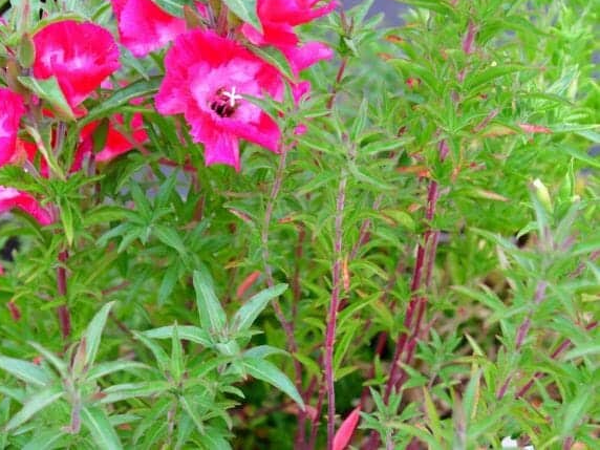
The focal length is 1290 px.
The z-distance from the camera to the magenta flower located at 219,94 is 50.9 cm.
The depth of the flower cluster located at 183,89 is 50.1 cm.
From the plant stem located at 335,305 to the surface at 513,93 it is 11.2 cm.
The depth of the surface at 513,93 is 52.2 cm.
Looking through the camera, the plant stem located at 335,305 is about 51.9 cm away.
